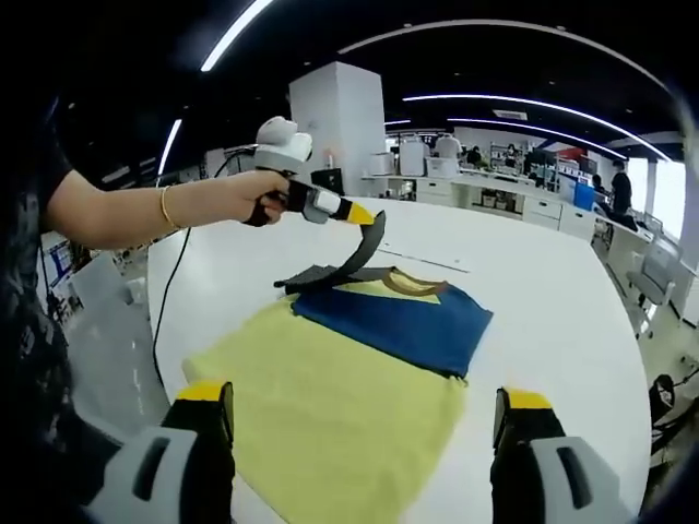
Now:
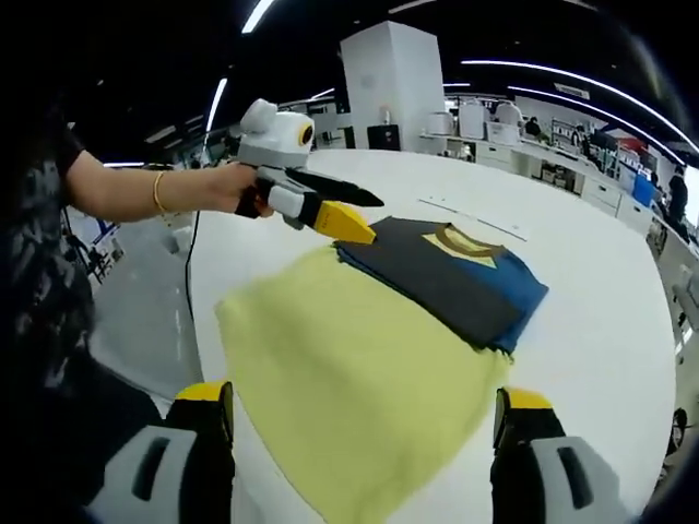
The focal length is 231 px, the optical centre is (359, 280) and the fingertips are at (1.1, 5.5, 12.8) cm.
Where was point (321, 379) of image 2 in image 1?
[295, 423]
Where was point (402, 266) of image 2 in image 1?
[353, 314]
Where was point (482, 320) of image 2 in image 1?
[433, 351]
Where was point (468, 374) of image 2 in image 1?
[426, 402]
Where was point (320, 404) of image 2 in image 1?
[298, 445]
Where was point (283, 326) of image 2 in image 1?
[251, 379]
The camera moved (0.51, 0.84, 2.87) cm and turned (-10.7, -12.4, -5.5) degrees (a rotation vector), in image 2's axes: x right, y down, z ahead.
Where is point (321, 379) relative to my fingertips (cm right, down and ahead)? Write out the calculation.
In image 1: (295, 423)
Lens distortion: too large to triangulate
Depth by eye ≈ 22.0 cm
Right of the camera ≈ -3.9 cm
Down from the camera ≈ 10.1 cm
From the fingertips = (right, down, depth) - fingertips = (-3.9, 10.1, 22.0) - (1.1, 5.5, 12.8) = (-5.0, 4.6, 9.2) cm
Is that point where the fingertips would close? no
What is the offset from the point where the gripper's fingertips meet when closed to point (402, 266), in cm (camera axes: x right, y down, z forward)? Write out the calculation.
In image 1: (353, 314)
Lens distortion: small
Corrected for the turn = (353, 314) rotated by (10.7, 12.4, 5.5) degrees = (402, 272)
Shift in y = 272 - 266 = 6 px, too small to triangulate
Depth by eye ≈ 33.7 cm
Right of the camera = (x - centre x) × depth / focal length = (402 - 359) × 33.7 / 231 = 6.3 cm
Down from the camera = (y - centre y) × depth / focal length = (266 - 280) × 33.7 / 231 = -2.0 cm
From the fingertips = (right, down, depth) - fingertips = (6.3, -2.0, 33.7) - (1.1, 5.5, 12.8) = (5.2, -7.5, 20.9) cm
Is that point where the fingertips would close? no
